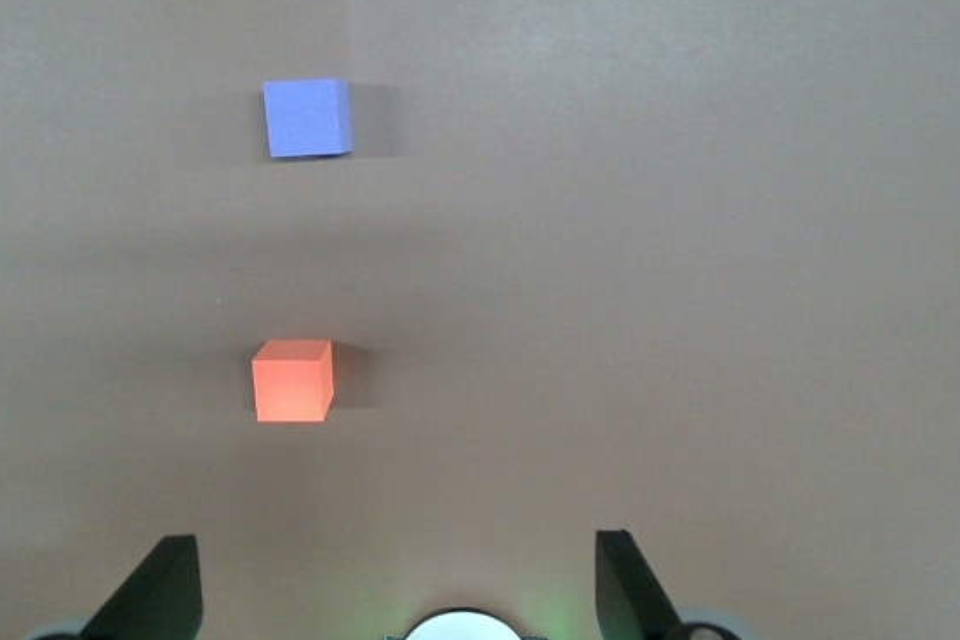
the blue block left/right from fingers:
Left 3.7 in.
vertical error from the gripper axis to the blue block, wrist view:
Up 6.5 in.
